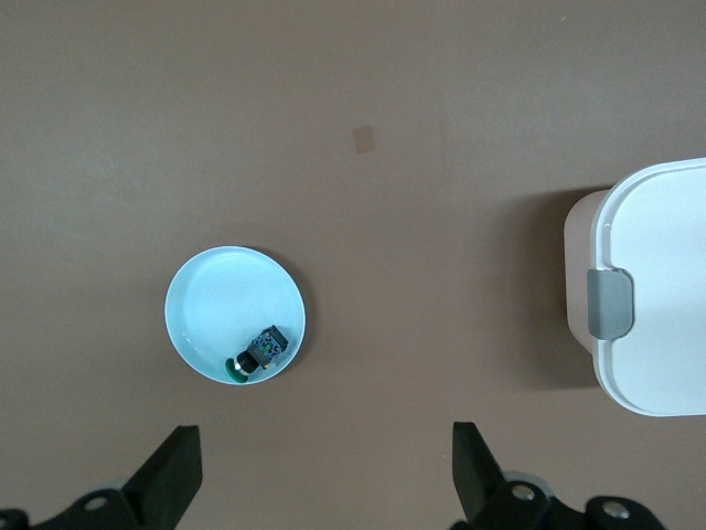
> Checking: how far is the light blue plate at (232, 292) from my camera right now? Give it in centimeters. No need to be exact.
56
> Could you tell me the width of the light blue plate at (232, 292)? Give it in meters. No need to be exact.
0.19
